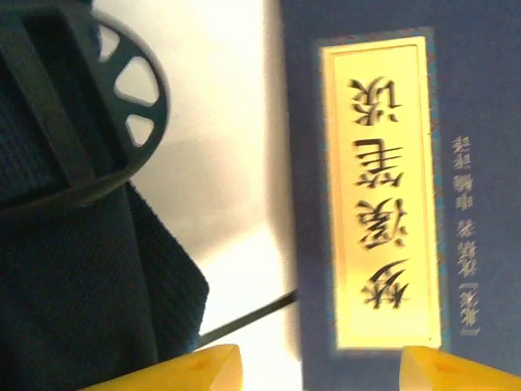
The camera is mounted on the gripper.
(1) How should I move — left/right, up/down — so the gripper aims at the buckle seen at [26, 16]? No need to be exact.
Solution: To aim the arm at the buckle seen at [26, 16], jog it 5 cm left and 7 cm up.
(2) The yellow label seen at [375, 82] — how much sideways and how much up or down to line up? No need to be exact.
Solution: The planar move that aligns the end effector with the yellow label seen at [375, 82] is 2 cm right and 6 cm up.
